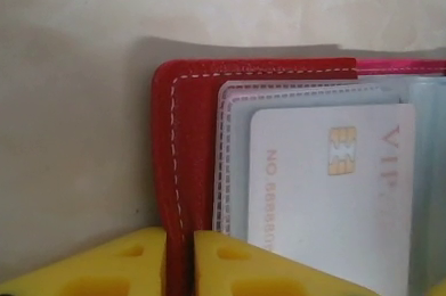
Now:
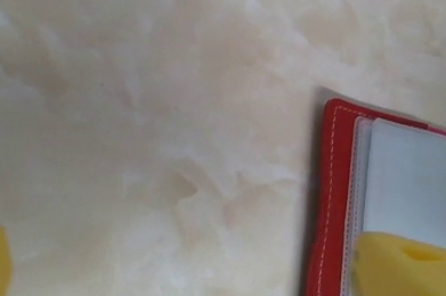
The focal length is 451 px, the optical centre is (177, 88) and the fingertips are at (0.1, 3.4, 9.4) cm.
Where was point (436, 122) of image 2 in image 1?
[374, 47]
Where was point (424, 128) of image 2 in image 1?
[350, 65]
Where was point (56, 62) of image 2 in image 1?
out of view
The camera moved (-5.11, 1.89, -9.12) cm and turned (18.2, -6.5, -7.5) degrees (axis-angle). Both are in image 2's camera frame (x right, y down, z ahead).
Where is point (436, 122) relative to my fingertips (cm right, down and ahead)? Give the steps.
Match in image 1: (374, 47)
Lens distortion: small
With the camera's turn undone = (374, 47) rotated by (-18.2, 6.5, 7.5) degrees = (441, 227)
Shift in y = 227 − 122 = 105 px
Pixels from centre = 227 − 88 = 139 px
Depth = (focal length × move down − pixels from centre × move ahead) ÷ shift = (451 × 1.89 − 139 × (-9.12)) ÷ 105 = (852.39 − (-1267.68)) ÷ 105 = 2120.07 ÷ 105 = 20.2 cm
Right of the camera ≈ 11.8 cm
Down from the camera ≈ 1.6 cm
Offset = (right, down, depth) − fingertips = (11.8, 1.6, 20.2) − (0.1, 3.4, 9.4) = (11.7, -1.8, 10.8) cm
Would closing now pinch that exact spot? no
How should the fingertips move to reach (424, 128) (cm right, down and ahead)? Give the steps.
Match in image 1: (350, 65)
Lens distortion: small
With the camera's turn undone = (350, 65) rotated by (-18.2, 6.5, 7.5) degrees = (413, 243)
Shift in y = 243 − 128 = 115 px
Pixels from centre = 243 − 88 = 155 px
Depth = (focal length × move down − pixels from centre × move ahead) ÷ shift = (451 × 1.89 − 155 × (-9.12)) ÷ 115 = (852.39 − (-1413.6)) ÷ 115 = 2265.99 ÷ 115 = 19.7 cm
Right of the camera = (x − centre x) × depth ÷ focal length = (424 − 177) × 19.7 ÷ 451 = 10.8 cm
Down from the camera = (y − centre y) × depth ÷ focal length = (128 − 88) × 19.7 ÷ 451 = 1.7 cm
Offset = (right, down, depth) − fingertips = (10.8, 1.7, 19.7) − (0.1, 3.4, 9.4) = (10.7, -1.7, 10.3) cm
Would closing now pinch that exact spot? no
